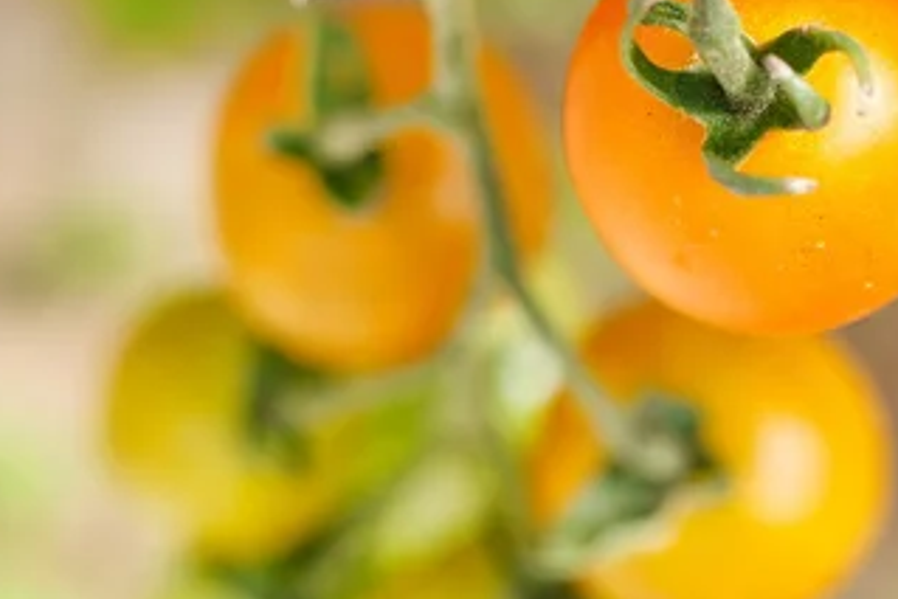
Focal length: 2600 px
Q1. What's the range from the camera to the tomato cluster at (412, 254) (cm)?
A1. 22.1 cm

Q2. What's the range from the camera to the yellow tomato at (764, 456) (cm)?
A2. 22.4 cm

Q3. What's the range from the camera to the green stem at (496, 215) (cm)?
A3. 21.3 cm

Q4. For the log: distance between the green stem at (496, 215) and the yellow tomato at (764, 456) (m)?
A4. 0.033 m

